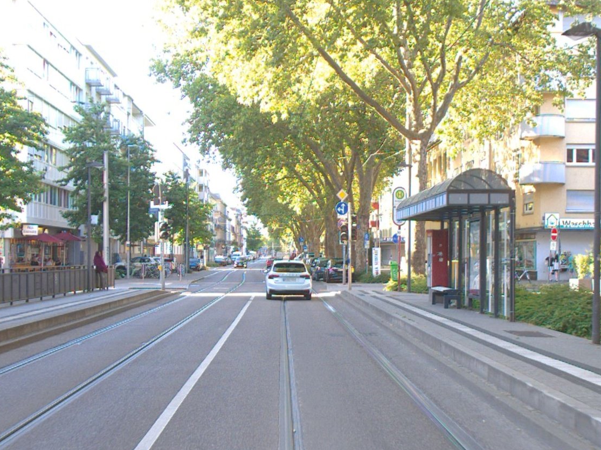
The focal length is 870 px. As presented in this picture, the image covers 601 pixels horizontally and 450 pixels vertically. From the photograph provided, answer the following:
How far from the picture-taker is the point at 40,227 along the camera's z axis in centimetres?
6161

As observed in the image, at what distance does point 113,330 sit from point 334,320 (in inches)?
229

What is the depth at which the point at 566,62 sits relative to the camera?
36209 mm

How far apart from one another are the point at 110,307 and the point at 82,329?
16.8 ft

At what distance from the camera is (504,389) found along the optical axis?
9132mm

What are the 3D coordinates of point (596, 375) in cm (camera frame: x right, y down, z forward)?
(301, 146, 879)

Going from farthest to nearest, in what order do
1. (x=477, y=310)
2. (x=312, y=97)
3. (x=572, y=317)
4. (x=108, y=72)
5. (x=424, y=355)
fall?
(x=108, y=72) > (x=312, y=97) > (x=477, y=310) > (x=572, y=317) > (x=424, y=355)

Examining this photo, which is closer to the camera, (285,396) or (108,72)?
(285,396)

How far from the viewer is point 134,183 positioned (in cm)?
6699

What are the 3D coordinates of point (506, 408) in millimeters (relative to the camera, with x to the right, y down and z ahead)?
(2023, 1720, 8483)

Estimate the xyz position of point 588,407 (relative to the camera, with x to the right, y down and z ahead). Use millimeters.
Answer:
(2306, 1396, 6918)

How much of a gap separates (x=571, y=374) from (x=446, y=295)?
511 inches

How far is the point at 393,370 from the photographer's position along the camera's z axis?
1221cm

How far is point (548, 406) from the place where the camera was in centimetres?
790

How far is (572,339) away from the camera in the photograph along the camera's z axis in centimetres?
1313

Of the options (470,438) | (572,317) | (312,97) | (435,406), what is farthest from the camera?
(312,97)

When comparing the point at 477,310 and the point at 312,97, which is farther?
the point at 312,97

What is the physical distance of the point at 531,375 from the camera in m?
8.79

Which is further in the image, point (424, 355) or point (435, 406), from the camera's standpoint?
point (424, 355)

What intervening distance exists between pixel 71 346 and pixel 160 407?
6943mm

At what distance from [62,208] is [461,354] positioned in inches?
2205

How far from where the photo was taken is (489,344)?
12008 mm

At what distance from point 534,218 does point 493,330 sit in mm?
42631
